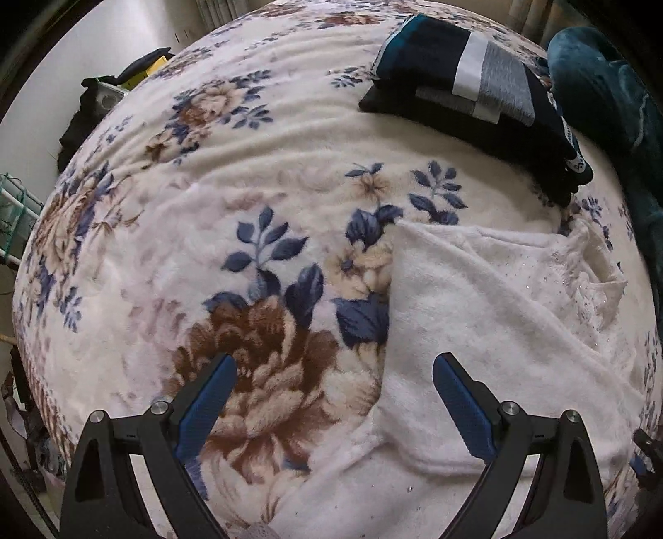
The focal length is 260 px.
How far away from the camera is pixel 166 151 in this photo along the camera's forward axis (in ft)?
0.773

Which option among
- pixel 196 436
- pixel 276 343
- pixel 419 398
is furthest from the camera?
pixel 276 343

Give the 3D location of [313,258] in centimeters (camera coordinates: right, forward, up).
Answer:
(-1.6, 20.1, 1.8)

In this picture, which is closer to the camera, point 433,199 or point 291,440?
point 291,440

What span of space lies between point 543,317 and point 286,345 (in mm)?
200

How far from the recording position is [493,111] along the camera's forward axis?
0.184 m

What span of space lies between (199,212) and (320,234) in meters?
0.119

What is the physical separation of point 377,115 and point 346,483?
14.18 inches

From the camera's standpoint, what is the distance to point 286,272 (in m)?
0.198

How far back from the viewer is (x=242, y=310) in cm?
18.8

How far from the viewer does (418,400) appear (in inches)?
5.33

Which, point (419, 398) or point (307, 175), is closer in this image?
point (419, 398)

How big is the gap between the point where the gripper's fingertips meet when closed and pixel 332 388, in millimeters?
59

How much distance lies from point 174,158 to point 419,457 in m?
0.370

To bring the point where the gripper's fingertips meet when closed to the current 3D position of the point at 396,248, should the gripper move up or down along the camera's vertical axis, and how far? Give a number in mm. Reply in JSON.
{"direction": "up", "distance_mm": 56}

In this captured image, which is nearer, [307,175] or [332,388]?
[332,388]

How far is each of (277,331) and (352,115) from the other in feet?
0.796

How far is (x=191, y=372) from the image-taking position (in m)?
0.172

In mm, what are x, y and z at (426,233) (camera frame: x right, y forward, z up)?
(63, 164, 33)

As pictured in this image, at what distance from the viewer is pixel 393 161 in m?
0.228

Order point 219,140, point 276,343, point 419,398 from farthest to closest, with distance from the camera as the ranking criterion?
point 219,140 > point 276,343 > point 419,398

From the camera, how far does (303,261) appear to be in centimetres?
20.0

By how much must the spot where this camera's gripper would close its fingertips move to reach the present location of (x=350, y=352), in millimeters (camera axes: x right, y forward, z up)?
(12, 48, -17)

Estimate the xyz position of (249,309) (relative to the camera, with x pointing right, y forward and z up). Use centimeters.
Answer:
(-6.6, 18.8, -2.3)

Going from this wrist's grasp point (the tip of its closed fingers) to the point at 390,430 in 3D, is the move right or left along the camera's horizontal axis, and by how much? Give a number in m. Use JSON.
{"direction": "right", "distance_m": 0.036}

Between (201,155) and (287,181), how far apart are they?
0.381 ft

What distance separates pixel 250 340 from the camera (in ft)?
0.594
